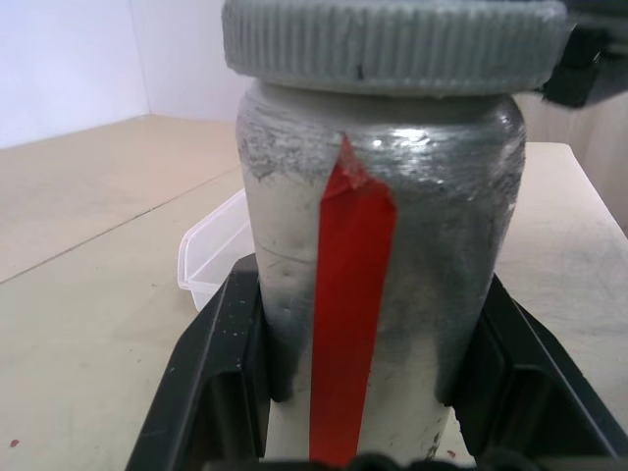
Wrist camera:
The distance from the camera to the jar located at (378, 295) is 2 inches.
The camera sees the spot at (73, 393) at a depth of 7 inches.
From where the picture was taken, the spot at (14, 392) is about 7 inches away.
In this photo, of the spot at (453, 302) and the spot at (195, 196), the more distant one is the spot at (195, 196).
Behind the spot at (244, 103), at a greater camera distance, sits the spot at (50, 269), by 8 inches.
